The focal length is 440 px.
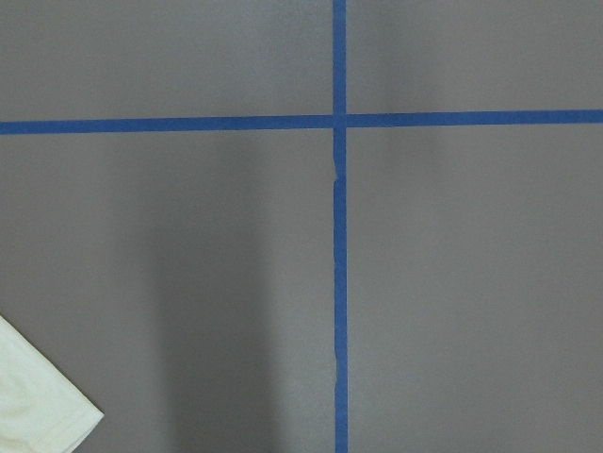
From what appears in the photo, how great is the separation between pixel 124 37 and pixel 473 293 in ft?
1.088

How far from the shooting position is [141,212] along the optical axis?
339 mm

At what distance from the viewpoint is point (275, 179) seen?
335 mm

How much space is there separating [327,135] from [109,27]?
0.187 metres

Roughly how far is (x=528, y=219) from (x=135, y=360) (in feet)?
1.060

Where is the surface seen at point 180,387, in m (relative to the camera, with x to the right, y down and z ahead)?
(-0.097, 0.128, 0.344)

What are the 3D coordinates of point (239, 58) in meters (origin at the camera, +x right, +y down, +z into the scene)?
(-0.048, -0.126, 0.331)

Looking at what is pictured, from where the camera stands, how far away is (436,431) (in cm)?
33.9

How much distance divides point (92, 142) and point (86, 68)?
2.26 inches

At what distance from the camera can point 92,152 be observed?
0.338 metres

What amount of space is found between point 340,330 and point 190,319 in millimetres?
118

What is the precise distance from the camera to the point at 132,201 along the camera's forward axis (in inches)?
13.35

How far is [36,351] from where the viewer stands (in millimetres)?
346

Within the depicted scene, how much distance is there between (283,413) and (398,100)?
0.258 metres

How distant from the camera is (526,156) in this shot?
32.8cm

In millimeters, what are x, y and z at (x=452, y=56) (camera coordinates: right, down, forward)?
(112, -126, 326)

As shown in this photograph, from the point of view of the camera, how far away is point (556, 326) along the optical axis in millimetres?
333

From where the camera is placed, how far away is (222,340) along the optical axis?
0.342 meters
